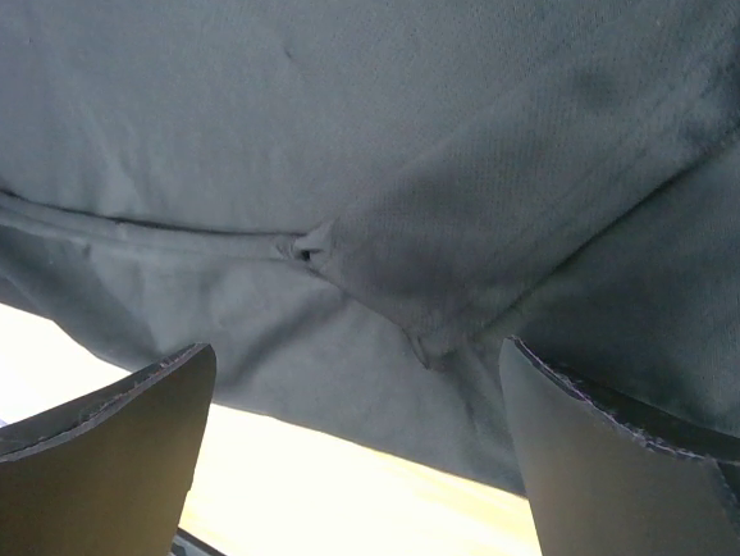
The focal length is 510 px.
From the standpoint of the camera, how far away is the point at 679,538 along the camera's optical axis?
2.45 inches

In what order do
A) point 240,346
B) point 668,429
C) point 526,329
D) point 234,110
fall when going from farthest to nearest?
point 240,346, point 234,110, point 526,329, point 668,429

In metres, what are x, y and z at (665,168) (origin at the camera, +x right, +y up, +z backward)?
(0.071, 0.026, -0.120)

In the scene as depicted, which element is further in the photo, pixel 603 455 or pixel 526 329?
pixel 526 329

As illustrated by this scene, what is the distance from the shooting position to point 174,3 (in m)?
0.183

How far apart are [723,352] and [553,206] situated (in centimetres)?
5.8

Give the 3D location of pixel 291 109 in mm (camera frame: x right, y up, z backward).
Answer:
(-27, 58, -174)

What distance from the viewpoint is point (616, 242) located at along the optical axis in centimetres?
13.4

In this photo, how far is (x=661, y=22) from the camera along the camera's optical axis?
0.357 ft

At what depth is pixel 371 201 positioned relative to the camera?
17.2 centimetres

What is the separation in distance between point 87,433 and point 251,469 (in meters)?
0.251

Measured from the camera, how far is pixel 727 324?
127mm

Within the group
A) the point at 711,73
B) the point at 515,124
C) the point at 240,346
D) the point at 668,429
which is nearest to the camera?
the point at 668,429

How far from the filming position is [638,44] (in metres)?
0.113

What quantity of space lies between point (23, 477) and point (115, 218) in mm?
228

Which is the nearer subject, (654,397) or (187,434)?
(187,434)

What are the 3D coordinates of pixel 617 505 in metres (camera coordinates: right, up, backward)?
(0.039, -0.036, -0.078)

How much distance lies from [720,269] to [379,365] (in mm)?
123

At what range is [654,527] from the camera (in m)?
0.067

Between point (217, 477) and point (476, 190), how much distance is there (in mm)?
293

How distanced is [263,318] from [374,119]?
114mm

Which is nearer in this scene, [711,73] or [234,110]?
[711,73]

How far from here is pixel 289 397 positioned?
9.85 inches
